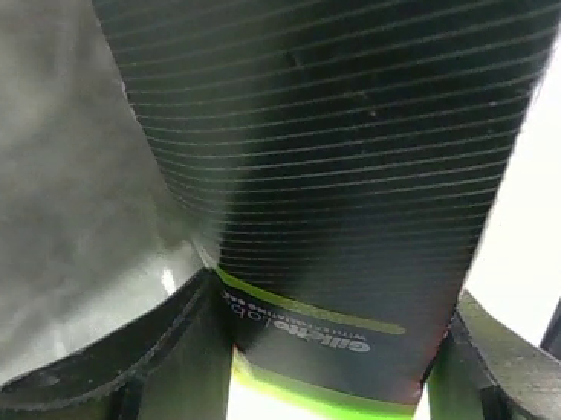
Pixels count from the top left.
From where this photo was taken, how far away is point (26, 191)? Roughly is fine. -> It's roughly 0.15 metres from the lens.
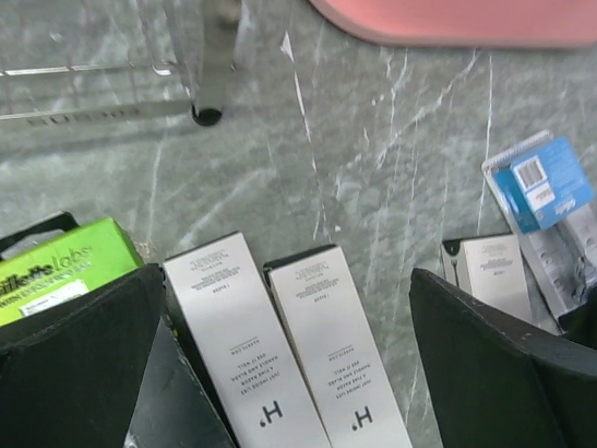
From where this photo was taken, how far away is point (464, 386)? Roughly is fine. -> It's roughly 0.10 metres from the lens.
